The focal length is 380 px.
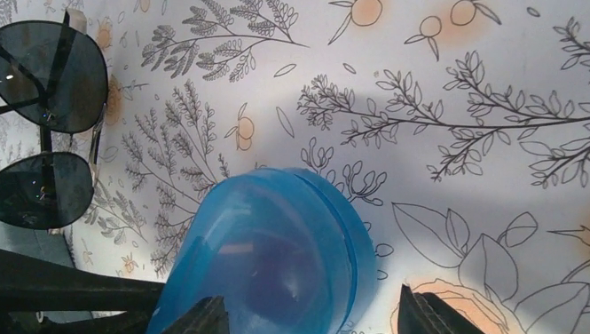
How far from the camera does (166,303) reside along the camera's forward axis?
0.14m

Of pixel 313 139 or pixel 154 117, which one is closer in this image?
pixel 313 139

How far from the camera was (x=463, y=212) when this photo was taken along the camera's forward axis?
0.337ft

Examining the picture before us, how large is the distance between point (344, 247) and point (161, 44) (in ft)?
0.46

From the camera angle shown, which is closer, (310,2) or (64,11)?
(310,2)

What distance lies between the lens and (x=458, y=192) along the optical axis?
10.3cm

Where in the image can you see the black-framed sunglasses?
(46, 124)

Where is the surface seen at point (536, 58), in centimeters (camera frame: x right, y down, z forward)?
(5.8, -2.6, 9.0)

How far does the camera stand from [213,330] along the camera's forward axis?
0.08 metres

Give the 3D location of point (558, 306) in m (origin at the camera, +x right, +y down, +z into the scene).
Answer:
(0.065, 0.034, 0.089)

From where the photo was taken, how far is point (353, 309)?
0.420ft

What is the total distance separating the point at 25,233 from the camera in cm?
27.9

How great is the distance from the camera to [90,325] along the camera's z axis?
159 millimetres

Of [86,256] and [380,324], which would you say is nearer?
[380,324]

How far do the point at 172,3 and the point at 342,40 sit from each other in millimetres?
101

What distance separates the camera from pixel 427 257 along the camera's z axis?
110 millimetres

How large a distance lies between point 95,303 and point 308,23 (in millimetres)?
126

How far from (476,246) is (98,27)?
0.24m
